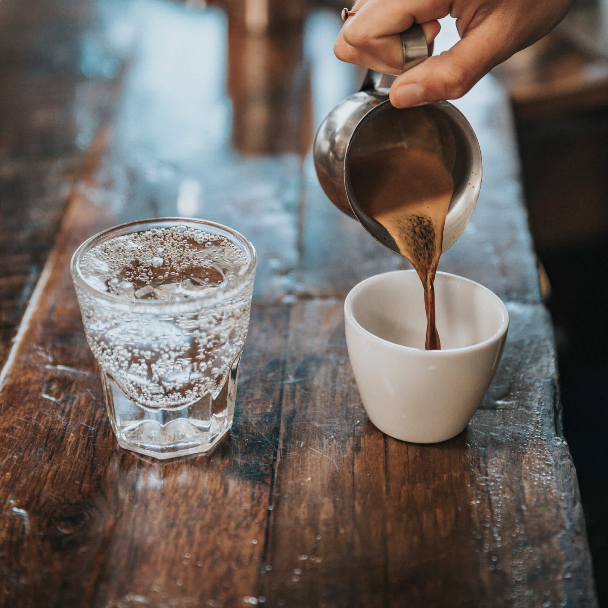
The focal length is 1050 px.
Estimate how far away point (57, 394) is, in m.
0.45
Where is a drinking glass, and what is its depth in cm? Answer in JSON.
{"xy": [167, 329], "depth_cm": 38.6}
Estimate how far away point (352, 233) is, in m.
0.60
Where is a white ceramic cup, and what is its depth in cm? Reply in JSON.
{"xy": [417, 371], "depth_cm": 40.0}
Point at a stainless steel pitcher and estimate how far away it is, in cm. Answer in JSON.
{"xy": [391, 131], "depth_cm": 46.0}
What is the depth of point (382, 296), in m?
0.45
